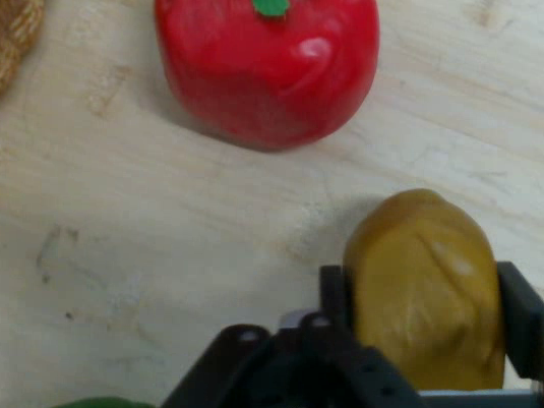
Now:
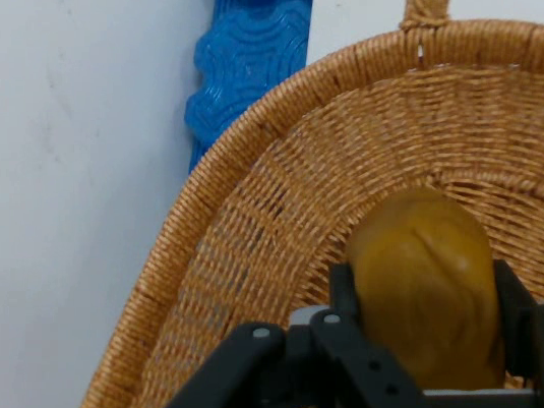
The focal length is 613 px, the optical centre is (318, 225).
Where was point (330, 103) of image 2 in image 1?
out of view
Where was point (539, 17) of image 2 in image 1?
out of view
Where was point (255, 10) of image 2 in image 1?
out of view
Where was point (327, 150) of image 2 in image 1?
out of view
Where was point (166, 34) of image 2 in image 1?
out of view
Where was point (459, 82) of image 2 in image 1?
out of view
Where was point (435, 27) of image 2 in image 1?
out of view
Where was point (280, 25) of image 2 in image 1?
out of view
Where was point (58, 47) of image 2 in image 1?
out of view
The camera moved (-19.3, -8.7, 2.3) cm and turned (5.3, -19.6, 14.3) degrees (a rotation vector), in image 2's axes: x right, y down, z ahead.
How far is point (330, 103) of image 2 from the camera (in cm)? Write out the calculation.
In image 1: out of view, so can't triangulate
Depth ≈ 29.2 cm
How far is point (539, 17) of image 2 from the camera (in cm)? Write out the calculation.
In image 1: out of view, so can't triangulate
Depth ≈ 34.3 cm
